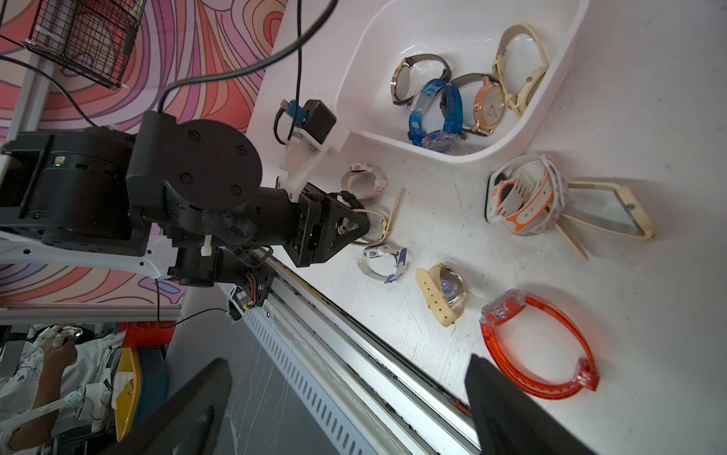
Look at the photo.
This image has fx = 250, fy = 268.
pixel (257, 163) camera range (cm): 17.8
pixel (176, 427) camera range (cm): 6.6
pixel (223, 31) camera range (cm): 65.3
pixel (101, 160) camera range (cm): 17.9
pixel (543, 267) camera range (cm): 22.1
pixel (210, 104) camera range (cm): 67.2
